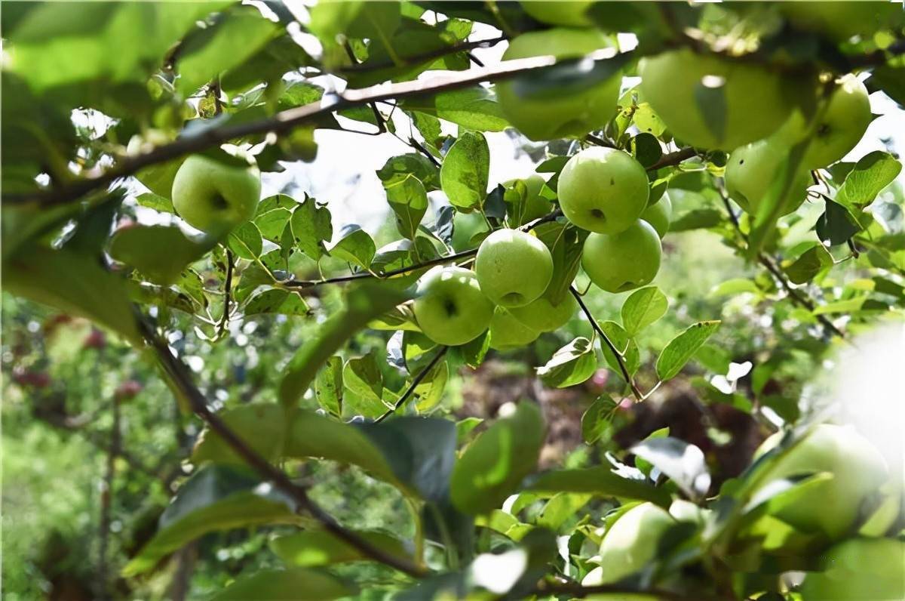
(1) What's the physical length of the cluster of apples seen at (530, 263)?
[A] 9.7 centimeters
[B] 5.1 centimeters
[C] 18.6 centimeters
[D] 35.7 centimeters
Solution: C
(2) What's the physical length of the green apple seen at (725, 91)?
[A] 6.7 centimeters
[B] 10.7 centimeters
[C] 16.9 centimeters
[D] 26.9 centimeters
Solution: A
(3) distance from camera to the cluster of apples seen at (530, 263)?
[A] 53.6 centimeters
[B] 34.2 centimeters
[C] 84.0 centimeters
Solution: C
